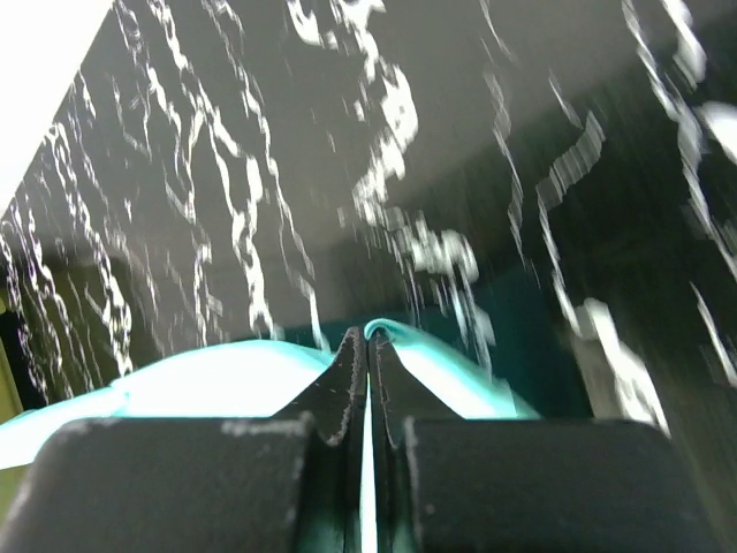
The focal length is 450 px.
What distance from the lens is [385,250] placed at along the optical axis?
0.220 metres

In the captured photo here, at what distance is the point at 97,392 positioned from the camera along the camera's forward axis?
0.376 m

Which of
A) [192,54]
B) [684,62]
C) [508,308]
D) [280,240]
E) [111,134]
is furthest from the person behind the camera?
[111,134]

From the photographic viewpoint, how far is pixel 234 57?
26.2 cm

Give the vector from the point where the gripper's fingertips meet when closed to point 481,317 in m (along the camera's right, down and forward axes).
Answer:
(0.049, -0.004, 0.046)

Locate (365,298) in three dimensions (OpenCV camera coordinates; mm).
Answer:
(-4, 9, 232)

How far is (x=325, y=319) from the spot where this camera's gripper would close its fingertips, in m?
0.105

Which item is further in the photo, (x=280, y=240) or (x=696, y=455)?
(x=280, y=240)

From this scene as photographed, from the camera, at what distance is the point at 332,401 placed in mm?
87

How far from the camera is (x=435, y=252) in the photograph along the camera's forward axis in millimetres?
204

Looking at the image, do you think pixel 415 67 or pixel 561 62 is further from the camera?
pixel 415 67

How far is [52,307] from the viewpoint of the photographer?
19.78 inches

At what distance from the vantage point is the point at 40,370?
562 mm

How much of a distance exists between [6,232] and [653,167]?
0.685 metres

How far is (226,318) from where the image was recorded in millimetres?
308

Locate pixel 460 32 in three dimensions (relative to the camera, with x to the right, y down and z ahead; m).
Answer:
(0.035, -0.101, 0.181)

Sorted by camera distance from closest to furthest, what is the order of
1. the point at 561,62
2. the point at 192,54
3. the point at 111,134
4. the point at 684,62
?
the point at 684,62
the point at 561,62
the point at 192,54
the point at 111,134

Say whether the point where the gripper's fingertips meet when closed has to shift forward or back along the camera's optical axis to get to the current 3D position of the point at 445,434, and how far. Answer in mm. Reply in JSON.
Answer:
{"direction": "back", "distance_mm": 116}

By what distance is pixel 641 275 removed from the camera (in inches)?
6.16

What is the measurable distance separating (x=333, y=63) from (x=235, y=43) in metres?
0.079

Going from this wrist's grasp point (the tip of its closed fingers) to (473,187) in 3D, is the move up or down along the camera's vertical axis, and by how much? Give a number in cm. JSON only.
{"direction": "up", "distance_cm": 5.9}

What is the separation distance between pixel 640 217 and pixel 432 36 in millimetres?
111

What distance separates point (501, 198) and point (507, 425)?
0.160m

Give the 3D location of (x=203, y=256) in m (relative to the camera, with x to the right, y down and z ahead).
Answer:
(-0.118, -0.017, 0.312)

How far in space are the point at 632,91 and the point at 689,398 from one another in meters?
0.106

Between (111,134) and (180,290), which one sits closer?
(180,290)

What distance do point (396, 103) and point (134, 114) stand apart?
0.779ft
